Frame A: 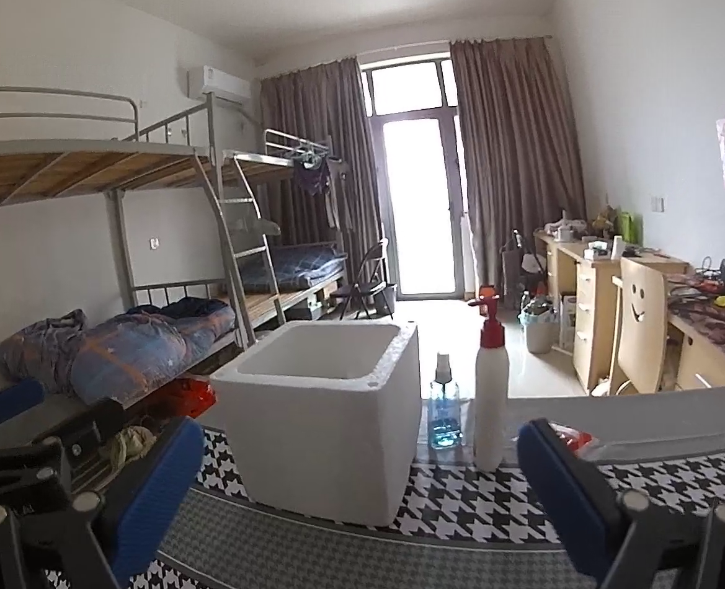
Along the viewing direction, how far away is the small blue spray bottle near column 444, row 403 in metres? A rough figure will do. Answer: 0.4 m
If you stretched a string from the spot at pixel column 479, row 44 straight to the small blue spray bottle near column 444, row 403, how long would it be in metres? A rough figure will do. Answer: 4.0 m
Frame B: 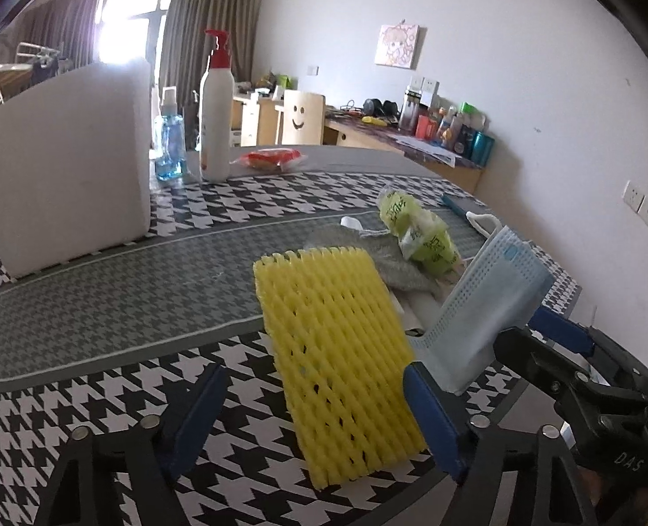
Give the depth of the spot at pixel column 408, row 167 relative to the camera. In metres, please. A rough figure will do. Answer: 0.5 m
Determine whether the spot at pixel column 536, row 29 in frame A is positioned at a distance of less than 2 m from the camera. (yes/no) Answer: No
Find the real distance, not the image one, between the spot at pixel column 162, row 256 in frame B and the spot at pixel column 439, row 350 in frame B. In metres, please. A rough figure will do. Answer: 0.2 m
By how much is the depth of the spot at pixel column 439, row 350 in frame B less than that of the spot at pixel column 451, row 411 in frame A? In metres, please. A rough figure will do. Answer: 0.3 m
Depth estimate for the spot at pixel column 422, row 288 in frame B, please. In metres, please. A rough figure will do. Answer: 0.2 m
